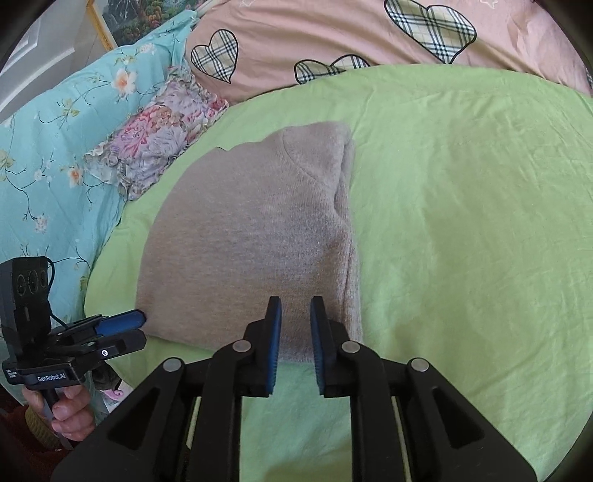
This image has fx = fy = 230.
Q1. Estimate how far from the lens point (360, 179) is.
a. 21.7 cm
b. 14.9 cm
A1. a.

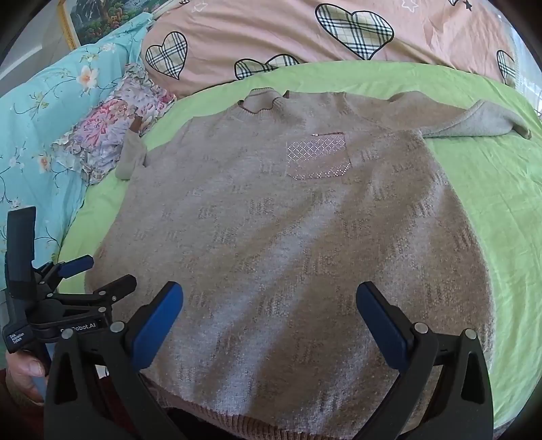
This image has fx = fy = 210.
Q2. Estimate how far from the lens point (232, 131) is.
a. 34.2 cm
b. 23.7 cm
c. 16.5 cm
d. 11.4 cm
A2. a.

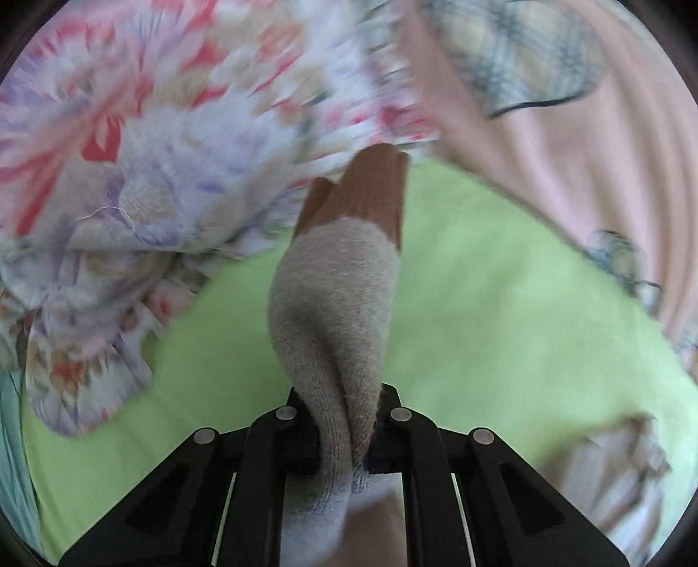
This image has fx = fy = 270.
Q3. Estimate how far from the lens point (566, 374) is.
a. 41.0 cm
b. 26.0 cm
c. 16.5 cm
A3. c.

